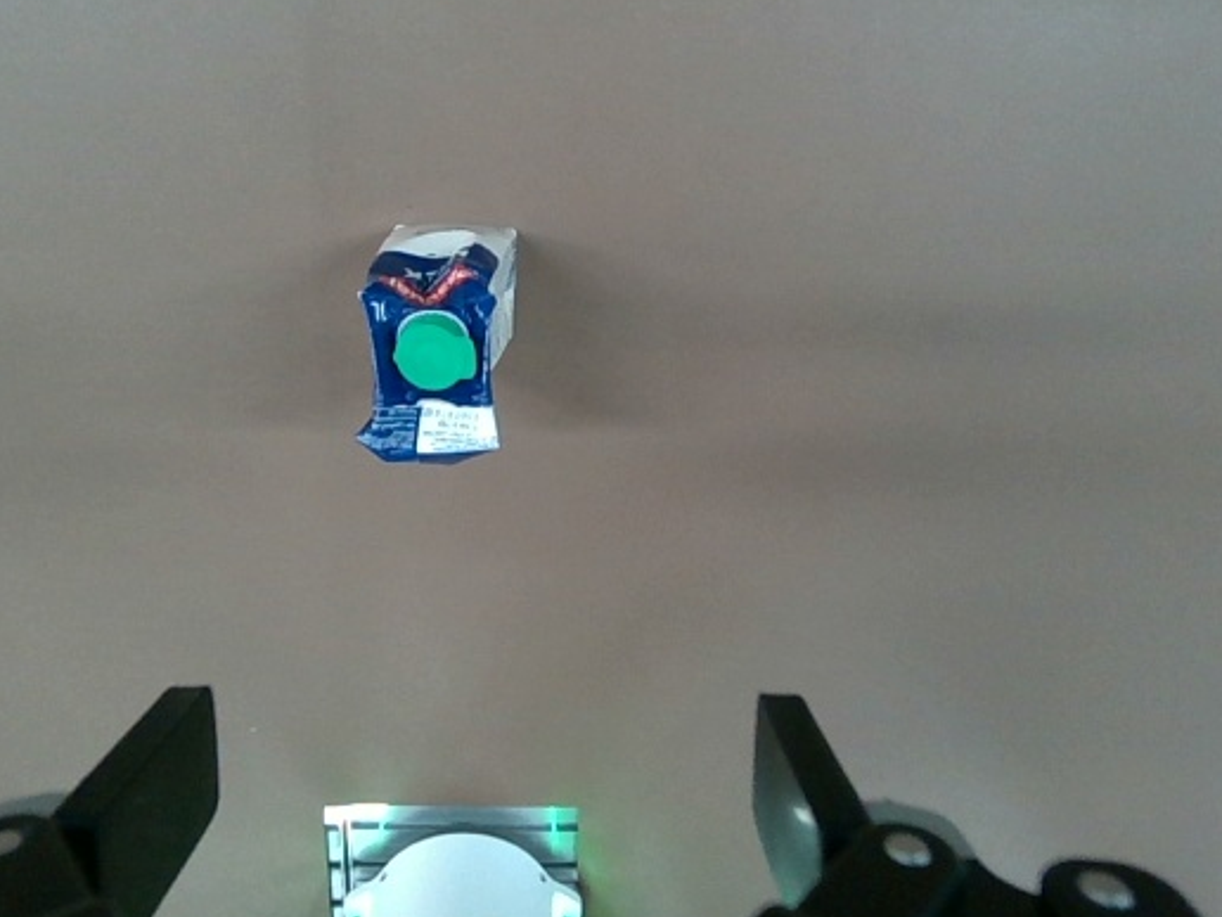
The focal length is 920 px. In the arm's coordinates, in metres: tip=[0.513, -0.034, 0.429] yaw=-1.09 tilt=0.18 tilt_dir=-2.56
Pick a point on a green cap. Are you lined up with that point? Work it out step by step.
Green cap: pixel (436, 354)
Going straight down, the gripper lands at: (518, 281)
Error right in the picture ≈ -0.033 m
Error up in the picture ≈ 0.004 m
Picture right, in the arm's axes = (cos(yaw), sin(yaw)) = (cos(-1.09), sin(-1.09)) = (0.462, -0.887)
Picture up, in the arm's axes = (-sin(yaw), cos(yaw)) = (0.887, 0.462)
Move = error right * picture right + error up * picture up = -0.033 * (0.462, -0.887) + 0.004 * (0.887, 0.462) = (-0.012, 0.031) m
Goal = tip + move = (0.513, -0.034) + (-0.012, 0.031) = (0.501, -0.003) m
Distance to move = sqrt((-0.012)^2 + 0.031^2) = 0.033 m
Lined up (within 0.02 m)? 0.033 >= 0.02, so no
